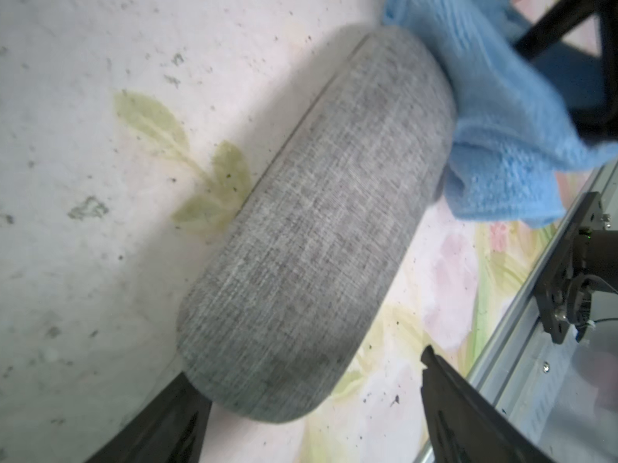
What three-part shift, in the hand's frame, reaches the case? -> 0.00m left, 0.05m up, 0.01m forward
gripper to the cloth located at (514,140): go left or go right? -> right
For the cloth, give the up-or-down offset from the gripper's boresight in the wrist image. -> 0.07m up
